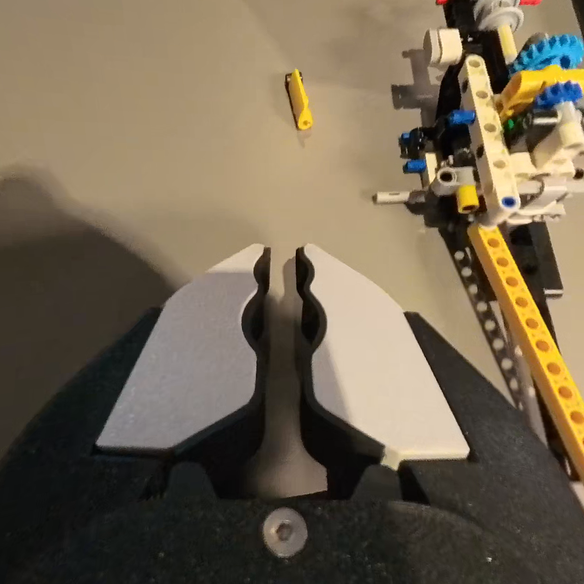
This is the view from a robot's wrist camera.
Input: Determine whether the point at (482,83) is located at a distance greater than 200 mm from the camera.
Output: No.
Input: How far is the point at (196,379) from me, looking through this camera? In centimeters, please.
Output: 7.7
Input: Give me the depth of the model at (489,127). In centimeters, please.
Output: 14.1
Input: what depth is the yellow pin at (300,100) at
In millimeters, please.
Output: 173
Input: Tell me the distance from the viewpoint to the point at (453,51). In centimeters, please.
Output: 14.9
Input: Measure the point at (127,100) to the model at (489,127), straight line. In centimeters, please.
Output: 17.1
